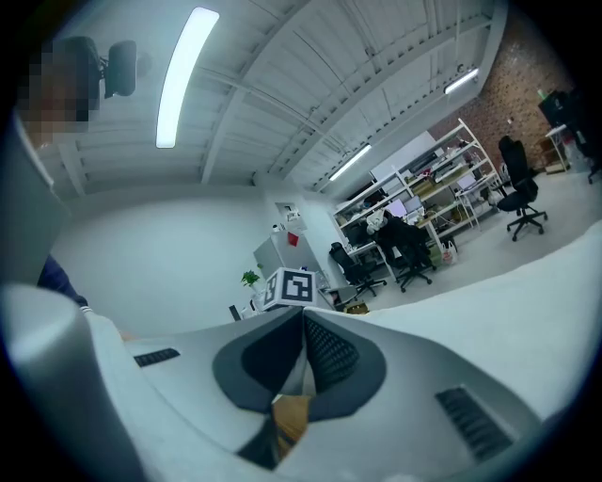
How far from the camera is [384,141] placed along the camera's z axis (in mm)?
2874

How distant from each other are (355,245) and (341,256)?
2.819 ft

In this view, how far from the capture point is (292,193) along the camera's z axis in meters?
2.742

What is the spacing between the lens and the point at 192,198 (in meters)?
1.580

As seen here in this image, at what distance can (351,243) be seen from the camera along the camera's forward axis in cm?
330.1

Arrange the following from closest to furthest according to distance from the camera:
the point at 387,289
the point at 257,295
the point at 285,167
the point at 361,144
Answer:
the point at 257,295 < the point at 387,289 < the point at 285,167 < the point at 361,144

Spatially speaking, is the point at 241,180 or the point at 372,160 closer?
the point at 241,180

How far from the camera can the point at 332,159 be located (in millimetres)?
3107

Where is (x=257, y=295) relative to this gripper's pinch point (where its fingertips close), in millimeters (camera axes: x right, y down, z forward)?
(-355, 381, 946)

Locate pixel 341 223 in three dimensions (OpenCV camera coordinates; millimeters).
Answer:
(1034, -447, 3680)

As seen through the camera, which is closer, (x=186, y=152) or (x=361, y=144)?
(x=186, y=152)

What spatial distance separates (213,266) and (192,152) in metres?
1.485

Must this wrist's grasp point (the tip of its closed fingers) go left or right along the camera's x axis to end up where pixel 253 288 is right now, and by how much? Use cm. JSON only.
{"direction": "left", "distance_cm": 38.9}

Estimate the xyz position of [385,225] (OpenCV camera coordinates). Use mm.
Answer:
(1047, -190, 1656)

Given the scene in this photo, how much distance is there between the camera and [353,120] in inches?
81.03

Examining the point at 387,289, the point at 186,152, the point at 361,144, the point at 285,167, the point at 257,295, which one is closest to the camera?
the point at 257,295

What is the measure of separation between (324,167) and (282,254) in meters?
2.815

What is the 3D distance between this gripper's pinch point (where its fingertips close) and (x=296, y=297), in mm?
110

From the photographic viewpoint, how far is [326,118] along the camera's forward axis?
1.853 m

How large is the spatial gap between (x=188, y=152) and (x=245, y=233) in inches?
52.88

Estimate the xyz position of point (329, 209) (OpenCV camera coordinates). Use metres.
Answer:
(0.775, -0.900, 4.030)

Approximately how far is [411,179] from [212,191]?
3733 mm

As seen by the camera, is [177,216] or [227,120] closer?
[227,120]

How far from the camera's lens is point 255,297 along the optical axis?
1.080 metres

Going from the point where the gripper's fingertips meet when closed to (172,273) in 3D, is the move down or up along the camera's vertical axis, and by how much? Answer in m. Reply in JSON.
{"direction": "down", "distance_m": 0.289}

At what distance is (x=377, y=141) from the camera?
2.693m

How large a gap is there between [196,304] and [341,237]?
10.916 feet
